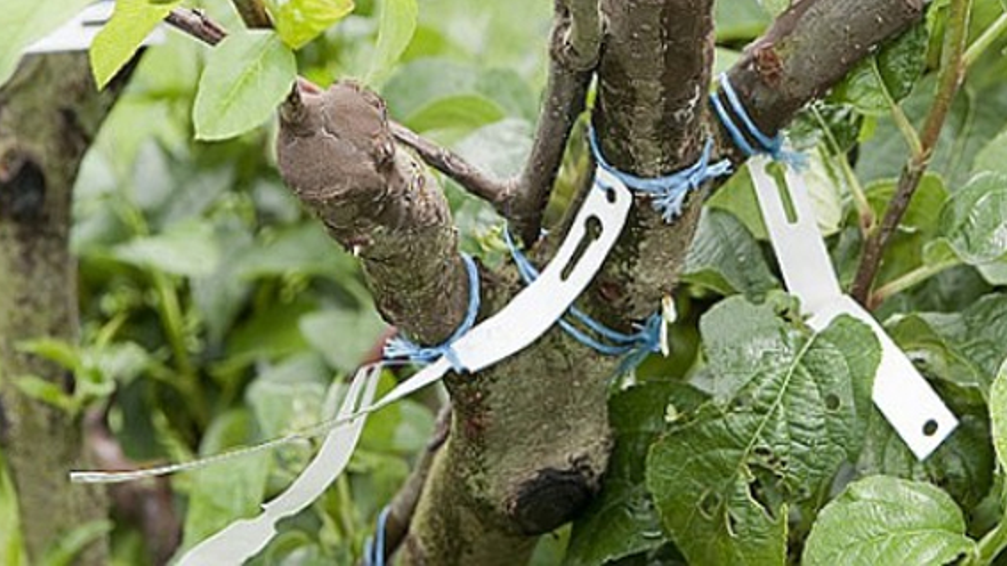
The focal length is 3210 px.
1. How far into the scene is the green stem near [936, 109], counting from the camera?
123cm
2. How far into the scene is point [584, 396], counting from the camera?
124cm
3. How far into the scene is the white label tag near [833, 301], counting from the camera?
125cm
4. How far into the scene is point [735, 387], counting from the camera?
122cm
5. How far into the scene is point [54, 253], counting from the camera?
157cm
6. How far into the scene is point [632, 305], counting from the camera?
121cm
